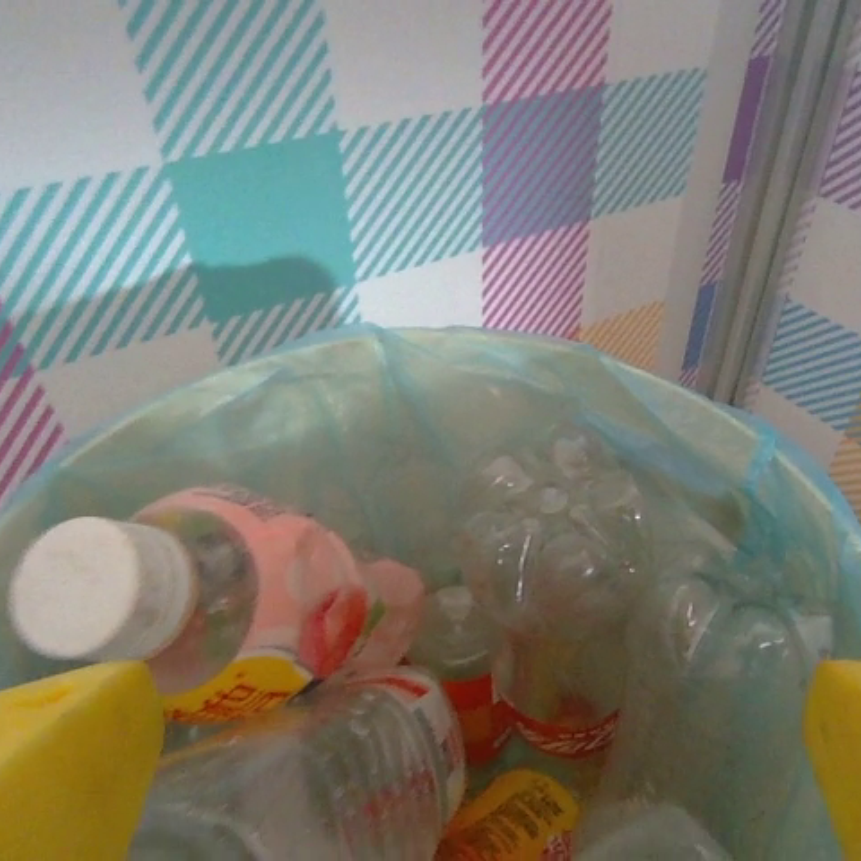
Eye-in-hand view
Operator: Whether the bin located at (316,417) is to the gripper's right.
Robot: no
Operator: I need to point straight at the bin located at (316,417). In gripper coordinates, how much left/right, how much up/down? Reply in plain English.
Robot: In the gripper's frame, pointing the fingers straight at the bin located at (316,417) calls for a shift of 67 mm left and 51 mm down.
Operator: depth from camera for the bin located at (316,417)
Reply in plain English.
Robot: The estimated depth of the bin located at (316,417) from the camera is 294 mm.
